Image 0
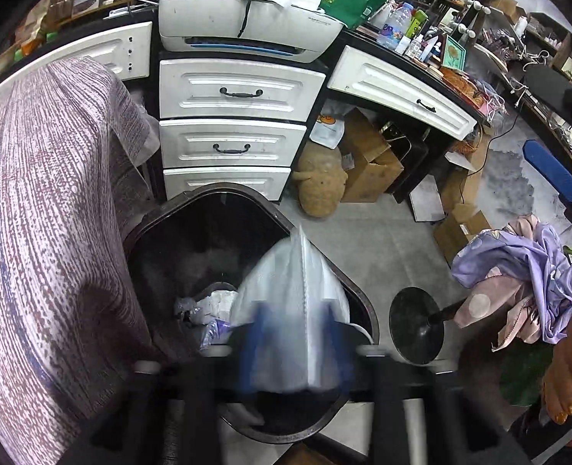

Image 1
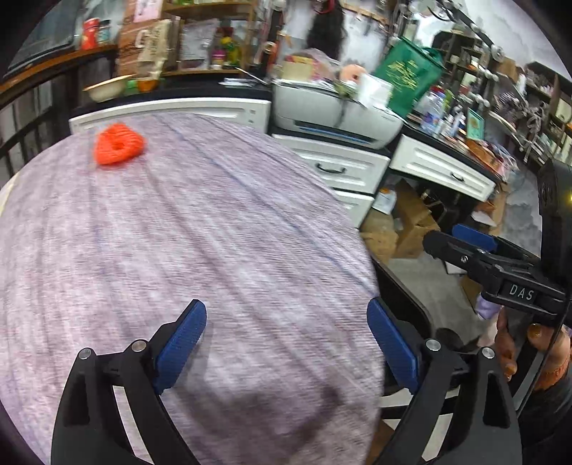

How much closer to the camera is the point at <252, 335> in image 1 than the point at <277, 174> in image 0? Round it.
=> 67 centimetres
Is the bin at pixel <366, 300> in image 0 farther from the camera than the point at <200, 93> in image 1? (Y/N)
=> N
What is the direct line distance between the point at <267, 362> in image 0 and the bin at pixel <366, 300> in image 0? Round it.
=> 20 centimetres
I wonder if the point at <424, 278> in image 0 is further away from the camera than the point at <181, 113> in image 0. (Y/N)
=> Y
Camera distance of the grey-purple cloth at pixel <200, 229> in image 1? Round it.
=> 18 centimetres
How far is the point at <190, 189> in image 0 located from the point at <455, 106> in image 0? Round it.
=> 106 centimetres
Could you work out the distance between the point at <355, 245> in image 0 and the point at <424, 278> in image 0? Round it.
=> 43 centimetres
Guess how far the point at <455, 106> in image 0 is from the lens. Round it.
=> 66 centimetres
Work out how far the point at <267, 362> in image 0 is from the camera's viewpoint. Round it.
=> 9 centimetres
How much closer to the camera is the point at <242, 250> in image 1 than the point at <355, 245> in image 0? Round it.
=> 82 centimetres
